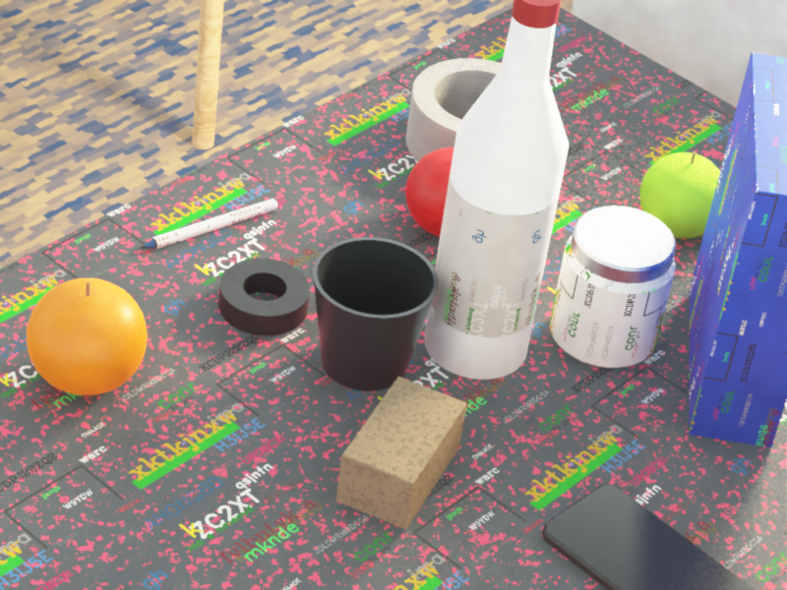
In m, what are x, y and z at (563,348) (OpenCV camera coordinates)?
(0.124, 0.039, 1.551)

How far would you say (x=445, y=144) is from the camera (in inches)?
66.40

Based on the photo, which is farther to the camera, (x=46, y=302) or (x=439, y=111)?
(x=439, y=111)

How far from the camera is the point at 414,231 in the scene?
1.65m

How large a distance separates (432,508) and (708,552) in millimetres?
187

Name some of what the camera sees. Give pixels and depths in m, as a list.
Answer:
- cup (372,290): 1.526 m
- box (400,452): 1.394 m

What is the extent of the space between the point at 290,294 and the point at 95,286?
16.3 cm

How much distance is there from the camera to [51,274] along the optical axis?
1.56 metres

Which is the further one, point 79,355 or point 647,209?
point 647,209

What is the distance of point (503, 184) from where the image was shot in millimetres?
1413

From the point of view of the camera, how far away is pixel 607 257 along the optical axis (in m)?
1.49

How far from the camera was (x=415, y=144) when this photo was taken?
171.4 cm

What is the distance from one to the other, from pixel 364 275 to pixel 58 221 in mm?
1132

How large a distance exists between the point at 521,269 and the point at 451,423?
0.403 ft

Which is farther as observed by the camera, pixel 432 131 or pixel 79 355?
pixel 432 131

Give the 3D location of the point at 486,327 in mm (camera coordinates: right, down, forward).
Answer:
(65, 23, 1494)

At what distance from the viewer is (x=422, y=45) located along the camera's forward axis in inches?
116.86

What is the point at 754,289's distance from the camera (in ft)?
4.64
